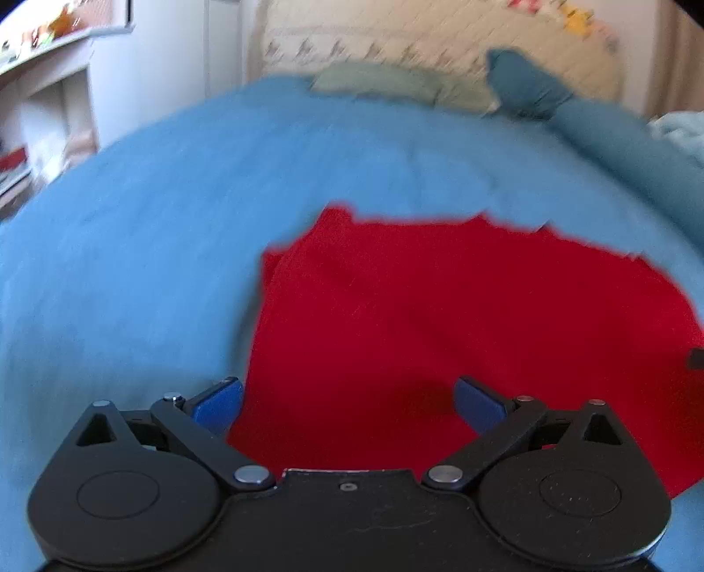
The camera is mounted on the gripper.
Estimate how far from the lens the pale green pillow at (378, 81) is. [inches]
35.8 inches, roughly.
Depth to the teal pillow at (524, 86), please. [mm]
1000 millimetres.
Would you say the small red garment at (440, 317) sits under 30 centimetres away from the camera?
yep
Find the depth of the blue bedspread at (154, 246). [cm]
23.9 centimetres from the camera.
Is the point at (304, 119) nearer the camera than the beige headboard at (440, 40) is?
yep
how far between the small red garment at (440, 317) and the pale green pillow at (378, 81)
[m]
Roughly 1.037 metres in a straight line.
